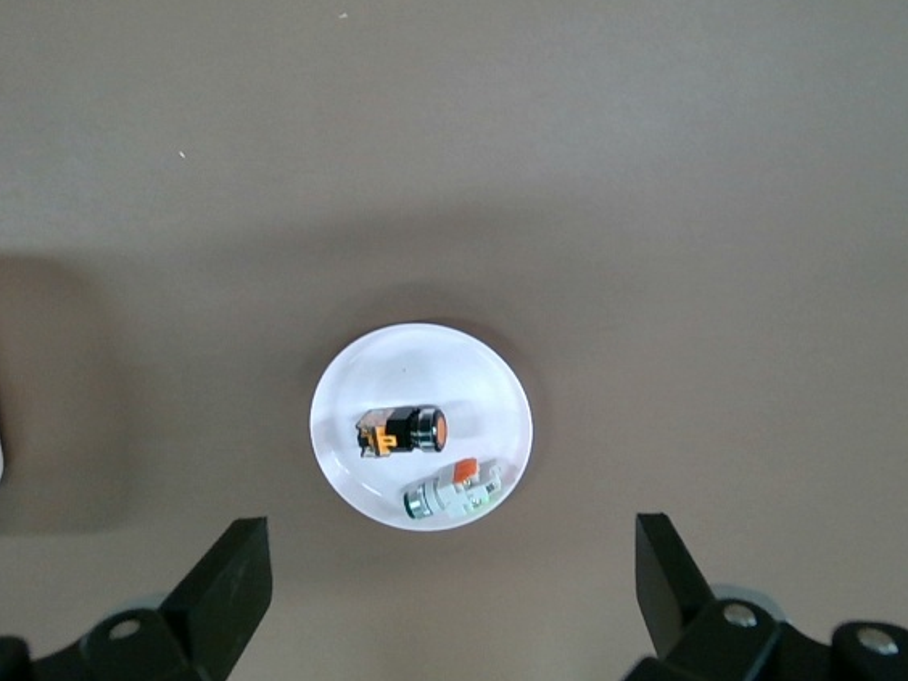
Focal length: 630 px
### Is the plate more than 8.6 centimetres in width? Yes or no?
Yes.

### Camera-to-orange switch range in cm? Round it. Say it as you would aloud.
Forty-nine centimetres.

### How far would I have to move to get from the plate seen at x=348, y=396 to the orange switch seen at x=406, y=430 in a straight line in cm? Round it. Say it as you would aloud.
Six centimetres.

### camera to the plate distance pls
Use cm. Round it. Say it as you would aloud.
Fifty-two centimetres.

